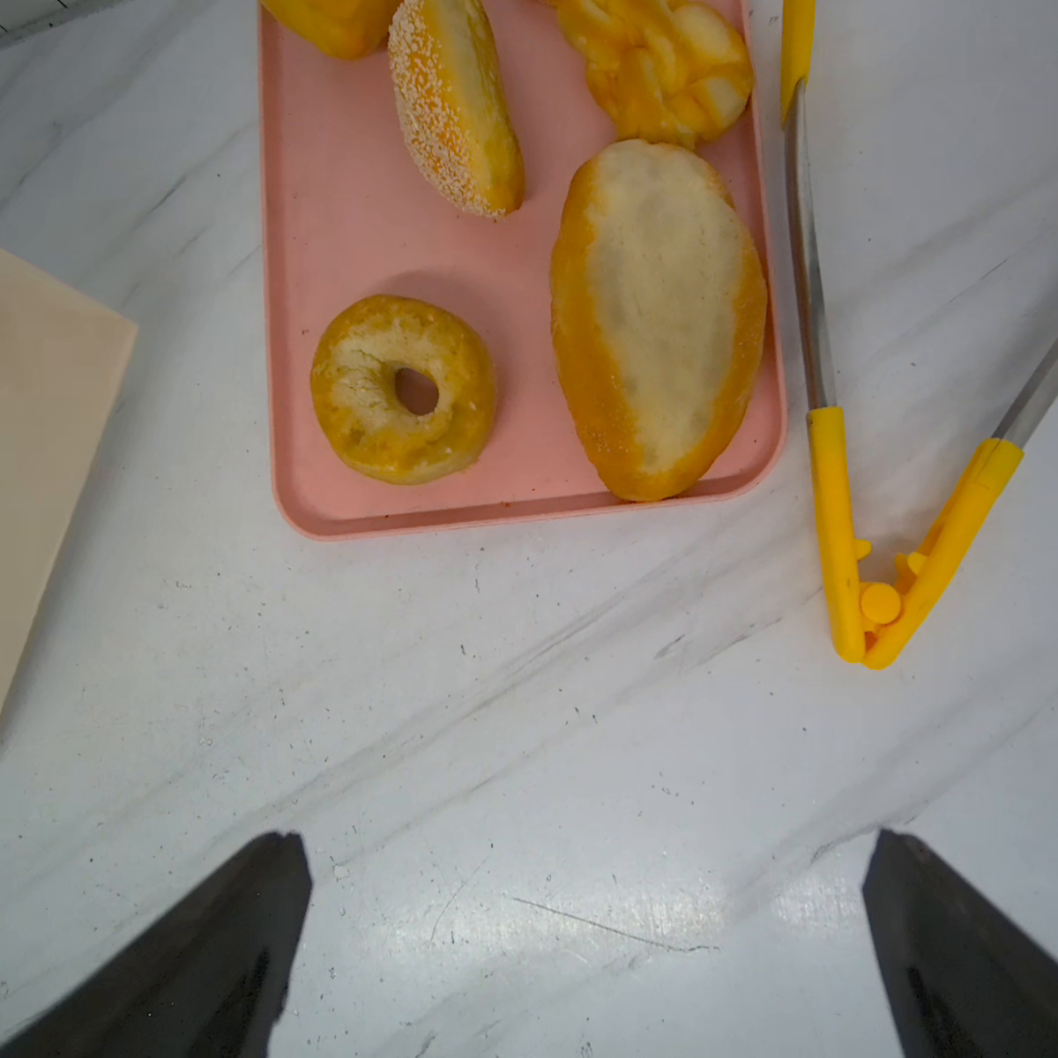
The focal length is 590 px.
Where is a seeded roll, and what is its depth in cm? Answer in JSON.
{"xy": [453, 109], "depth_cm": 26.4}
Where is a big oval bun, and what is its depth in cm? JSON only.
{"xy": [655, 321], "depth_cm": 23.4}
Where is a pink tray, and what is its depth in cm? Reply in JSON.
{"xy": [349, 275], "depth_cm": 33.1}
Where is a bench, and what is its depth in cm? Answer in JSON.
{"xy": [587, 732], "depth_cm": 29.2}
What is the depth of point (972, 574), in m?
0.264
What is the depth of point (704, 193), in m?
0.240
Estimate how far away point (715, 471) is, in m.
0.287
